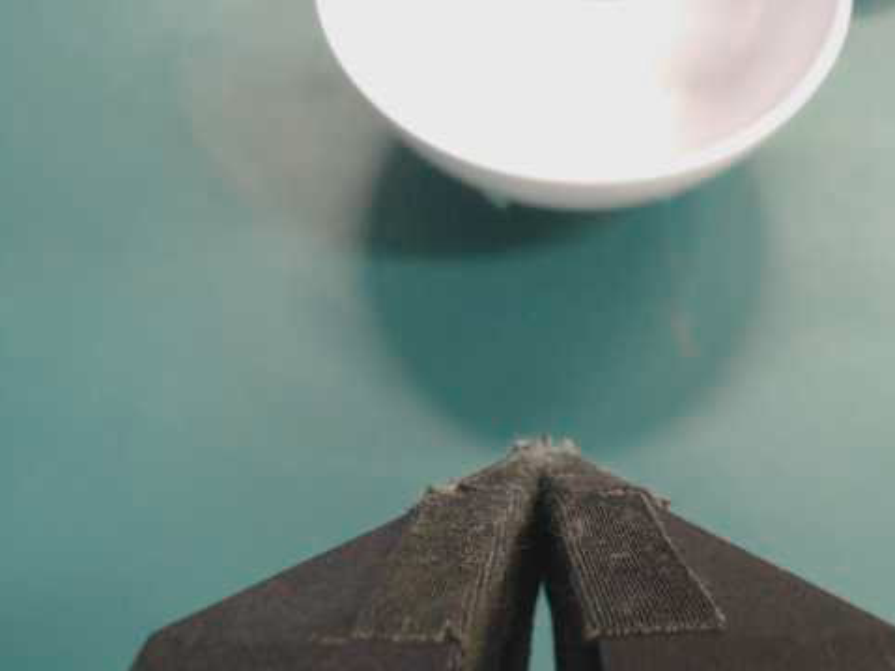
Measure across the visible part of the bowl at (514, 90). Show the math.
Real size ≈ 8.9 cm
Edges: (370, 103), (804, 103)
Apparent size = 804 − 370 = 434 px
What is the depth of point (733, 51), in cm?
29.7
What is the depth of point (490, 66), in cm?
31.2
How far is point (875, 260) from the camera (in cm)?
29.8
